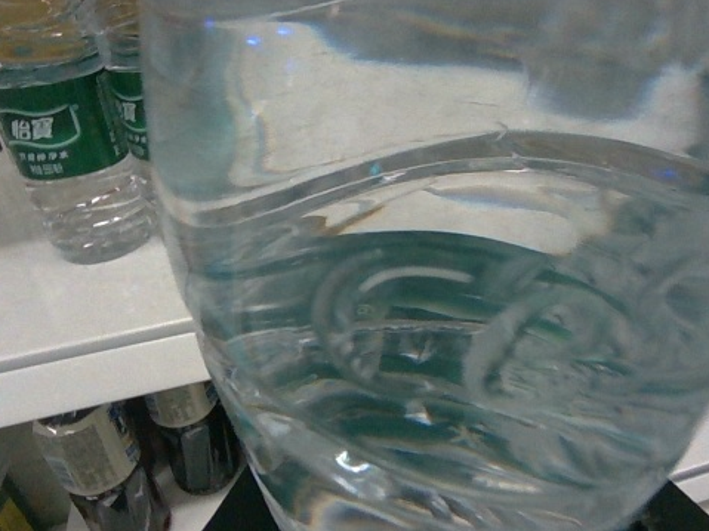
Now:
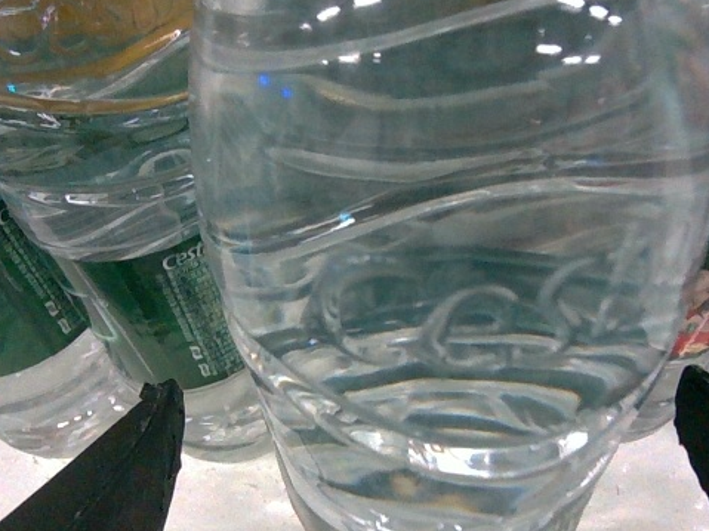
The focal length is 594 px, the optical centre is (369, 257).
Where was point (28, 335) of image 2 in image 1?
[102, 149]
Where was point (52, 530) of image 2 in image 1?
on the gripper
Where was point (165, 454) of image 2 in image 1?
on the gripper
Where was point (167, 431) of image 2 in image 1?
on the gripper
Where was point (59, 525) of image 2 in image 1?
on the gripper
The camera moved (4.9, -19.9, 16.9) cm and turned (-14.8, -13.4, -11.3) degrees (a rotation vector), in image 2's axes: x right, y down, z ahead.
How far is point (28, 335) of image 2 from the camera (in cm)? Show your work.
Same point in image 1: (102, 149)
Lens distortion: small
Corrected for the turn = (102, 149) rotated by (14.8, 13.4, 11.3) degrees = (280, -46)
Parallax in y = -46 - 335 = -381 px
Pixels from centre = -46 - 257 = -303 px
Depth = (focal length * move down - pixels from centre * move ahead) / parallax = (594 * (-19.9) - (-303) * 16.9) / (-381) = (-11820.6 - (-5120.7)) / (-381) = -6699.9 / (-381) = 17.6 cm
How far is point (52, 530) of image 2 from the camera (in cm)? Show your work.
Same point in image 1: it moves with the camera, so can't triangulate
Estimated depth: about 6.7 cm
